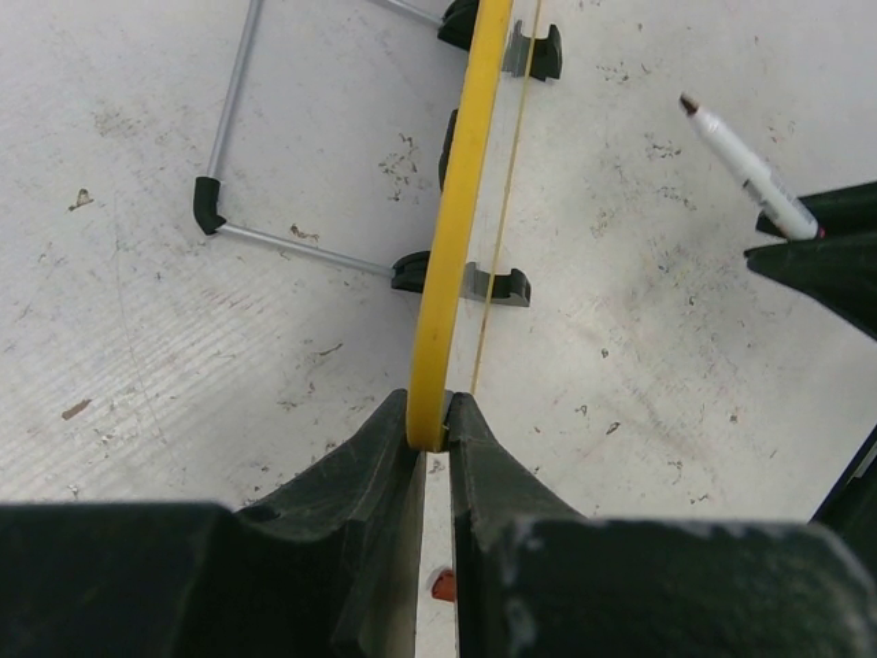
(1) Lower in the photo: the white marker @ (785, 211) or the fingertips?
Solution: The fingertips.
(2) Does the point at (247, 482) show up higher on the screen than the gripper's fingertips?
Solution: No.
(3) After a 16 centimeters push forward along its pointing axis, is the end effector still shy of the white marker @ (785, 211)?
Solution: No.
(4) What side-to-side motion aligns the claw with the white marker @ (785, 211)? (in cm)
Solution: Right: 12.3 centimeters.
